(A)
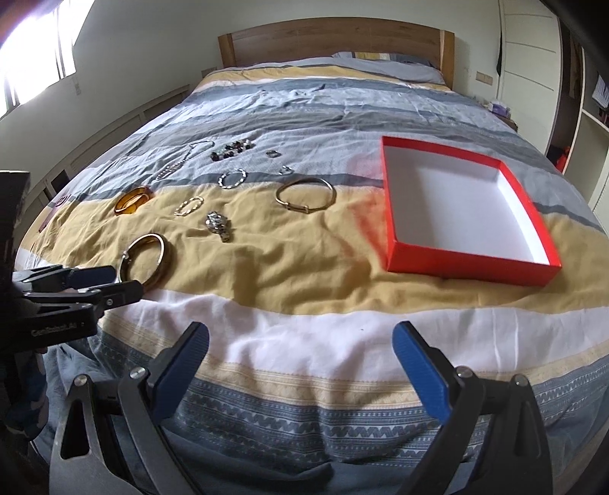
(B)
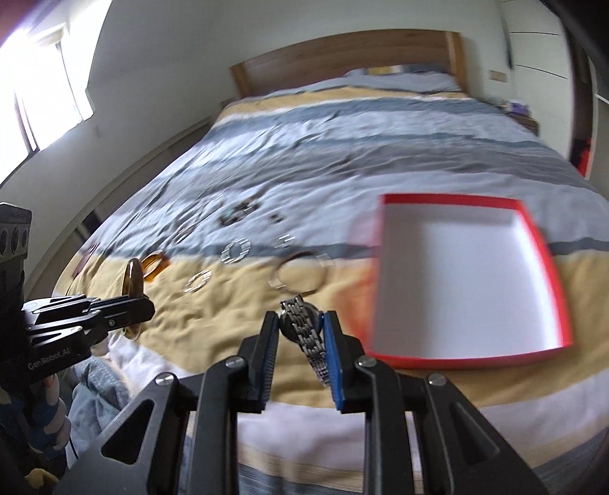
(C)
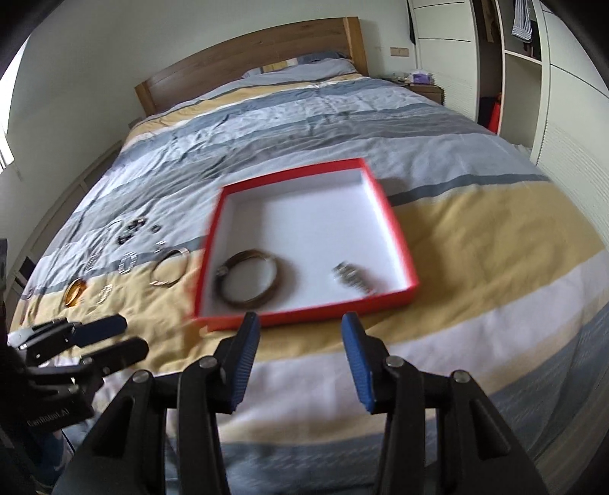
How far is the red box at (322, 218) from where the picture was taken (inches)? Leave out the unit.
11.6
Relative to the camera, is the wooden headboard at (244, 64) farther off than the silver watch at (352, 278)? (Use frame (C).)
yes
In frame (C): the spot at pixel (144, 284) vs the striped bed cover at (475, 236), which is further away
spot at pixel (144, 284)
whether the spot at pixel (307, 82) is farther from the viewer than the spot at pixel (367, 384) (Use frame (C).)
yes
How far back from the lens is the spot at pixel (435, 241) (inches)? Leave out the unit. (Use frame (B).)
10.0
